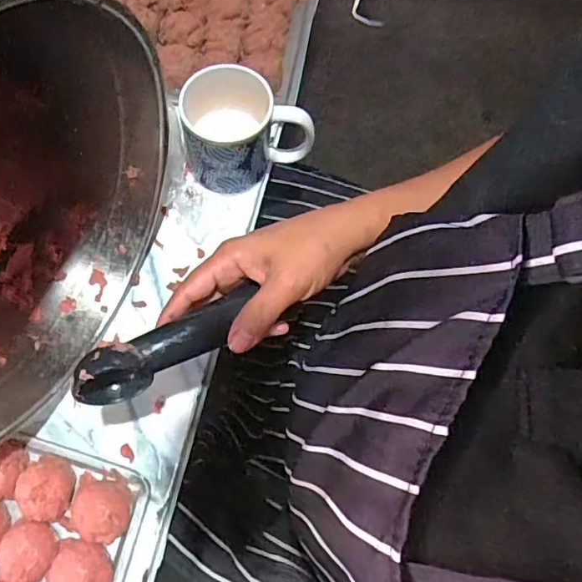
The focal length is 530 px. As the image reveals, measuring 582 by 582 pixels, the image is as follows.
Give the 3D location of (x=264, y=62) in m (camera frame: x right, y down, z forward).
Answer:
(-0.029, -0.235, 0.532)

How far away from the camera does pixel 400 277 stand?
0.266 m

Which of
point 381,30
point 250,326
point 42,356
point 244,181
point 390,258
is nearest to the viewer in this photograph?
point 390,258

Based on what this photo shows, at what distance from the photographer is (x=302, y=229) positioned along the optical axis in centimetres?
34.4

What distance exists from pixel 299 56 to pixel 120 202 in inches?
10.48

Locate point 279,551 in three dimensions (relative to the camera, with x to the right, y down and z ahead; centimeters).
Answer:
(-1.2, 21.0, 44.5)

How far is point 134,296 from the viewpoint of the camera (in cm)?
47.0

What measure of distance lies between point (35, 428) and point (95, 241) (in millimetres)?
168

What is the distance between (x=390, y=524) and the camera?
21.4 cm

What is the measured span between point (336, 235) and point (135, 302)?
0.215 metres

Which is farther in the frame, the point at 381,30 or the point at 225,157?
the point at 381,30

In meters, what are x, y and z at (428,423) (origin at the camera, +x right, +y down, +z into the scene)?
(0.052, 0.051, 0.219)

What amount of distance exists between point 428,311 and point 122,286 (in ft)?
0.985

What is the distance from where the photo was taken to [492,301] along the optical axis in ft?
0.732

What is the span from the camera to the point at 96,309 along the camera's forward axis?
455 millimetres

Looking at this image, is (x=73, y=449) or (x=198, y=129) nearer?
(x=73, y=449)

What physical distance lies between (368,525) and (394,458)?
0.094 feet

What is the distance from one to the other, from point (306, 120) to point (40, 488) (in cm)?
36.4

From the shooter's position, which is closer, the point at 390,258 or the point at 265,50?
the point at 390,258

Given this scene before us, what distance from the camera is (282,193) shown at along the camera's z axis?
0.608 metres

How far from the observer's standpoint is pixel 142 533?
1.359 ft

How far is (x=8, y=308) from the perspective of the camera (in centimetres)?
44.1

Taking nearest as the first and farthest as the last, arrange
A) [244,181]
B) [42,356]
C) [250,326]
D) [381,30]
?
[250,326] < [42,356] < [244,181] < [381,30]
